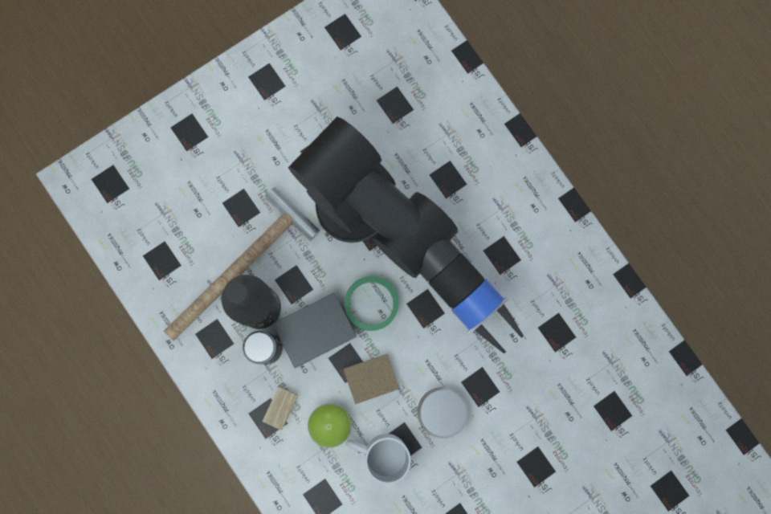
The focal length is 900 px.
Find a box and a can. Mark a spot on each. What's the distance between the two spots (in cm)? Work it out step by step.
Box: pixel (314, 330), depth: about 151.2 cm
Can: pixel (442, 412), depth: about 151.6 cm
Difference across the image: about 25.7 cm
Depth difference = 151.6 - 151.2 = 0.4 cm
Distance = sqrt(difference across the image^2 + depth difference^2) = sqrt(25.7^2 + 0.4^2) = 25.7 cm
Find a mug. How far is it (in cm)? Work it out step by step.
Position in the image: (385, 458)
Edges: (366, 466), (400, 439)
Size in pixels = sqrt((400 - 366)^2 + (466 - 439)^2) = 43 px
Real size: about 7.4 cm
Depth = focal length * real size / size in pixels = 900 * 7.4 / 43 = 154.9 cm
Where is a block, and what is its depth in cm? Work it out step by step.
Position in the image: (280, 408)
Edges: (272, 425), (288, 390)
Size in pixels = sqrt((288 - 272)^2 + (425 - 390)^2) = 38 px
Real size: about 6.4 cm
Depth = focal length * real size / size in pixels = 900 * 6.4 / 38 = 151.6 cm
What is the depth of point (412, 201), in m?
1.450
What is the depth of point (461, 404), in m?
1.519
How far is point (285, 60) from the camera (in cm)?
161.9
